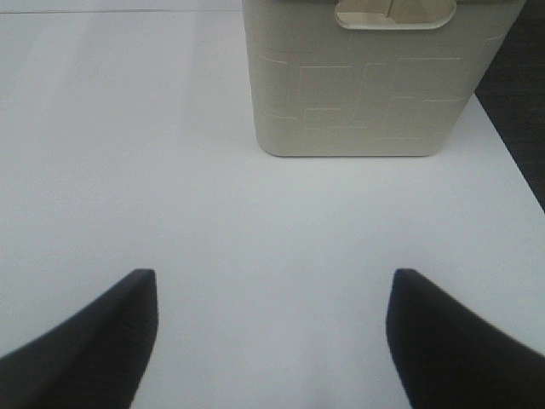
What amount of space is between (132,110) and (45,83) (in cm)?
12.6

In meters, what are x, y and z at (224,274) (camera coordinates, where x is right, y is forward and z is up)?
(-0.044, 0.386, -0.077)

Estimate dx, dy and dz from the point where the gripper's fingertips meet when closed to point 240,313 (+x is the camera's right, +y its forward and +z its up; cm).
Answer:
(-2.8, 24.4, -7.5)

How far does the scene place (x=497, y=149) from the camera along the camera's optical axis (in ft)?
1.578

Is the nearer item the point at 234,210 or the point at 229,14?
the point at 234,210

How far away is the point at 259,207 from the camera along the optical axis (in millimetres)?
431

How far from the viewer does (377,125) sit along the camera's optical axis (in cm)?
41.8

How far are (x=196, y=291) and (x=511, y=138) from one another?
166.7 cm

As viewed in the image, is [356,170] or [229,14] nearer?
[356,170]

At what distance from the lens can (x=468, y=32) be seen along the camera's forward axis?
32.7 cm

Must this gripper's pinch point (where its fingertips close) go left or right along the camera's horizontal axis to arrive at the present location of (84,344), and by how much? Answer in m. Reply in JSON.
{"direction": "left", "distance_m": 0.035}

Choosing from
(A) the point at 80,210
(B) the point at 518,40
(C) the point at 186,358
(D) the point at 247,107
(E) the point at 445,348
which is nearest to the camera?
(E) the point at 445,348

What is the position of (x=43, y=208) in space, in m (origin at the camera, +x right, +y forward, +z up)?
(-0.225, 0.421, -0.018)

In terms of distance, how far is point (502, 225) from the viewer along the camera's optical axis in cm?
41.5

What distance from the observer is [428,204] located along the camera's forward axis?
0.433 m

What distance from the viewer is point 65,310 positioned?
357 mm

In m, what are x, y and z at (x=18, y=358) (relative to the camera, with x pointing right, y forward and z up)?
(-0.044, 0.075, -0.029)

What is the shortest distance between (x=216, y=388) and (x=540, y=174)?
1.614 m

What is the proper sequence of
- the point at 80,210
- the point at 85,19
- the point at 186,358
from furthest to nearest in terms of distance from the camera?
the point at 85,19 → the point at 80,210 → the point at 186,358

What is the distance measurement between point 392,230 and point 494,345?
342 millimetres

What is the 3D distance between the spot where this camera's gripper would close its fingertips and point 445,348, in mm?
48

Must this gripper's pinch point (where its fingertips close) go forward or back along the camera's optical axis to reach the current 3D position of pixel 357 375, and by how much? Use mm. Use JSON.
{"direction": "forward", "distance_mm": 214}

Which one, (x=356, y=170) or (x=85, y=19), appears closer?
(x=356, y=170)

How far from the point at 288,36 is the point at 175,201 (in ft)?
0.653

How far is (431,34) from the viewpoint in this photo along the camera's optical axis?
1.081 feet

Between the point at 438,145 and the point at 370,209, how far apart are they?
0.331 feet

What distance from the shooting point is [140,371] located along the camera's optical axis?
0.351 ft
